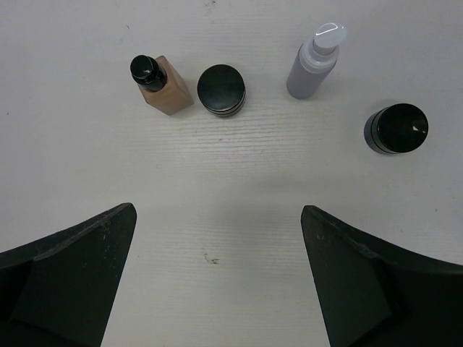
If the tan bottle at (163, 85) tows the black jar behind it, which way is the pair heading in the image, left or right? left
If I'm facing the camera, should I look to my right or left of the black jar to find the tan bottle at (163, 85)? right
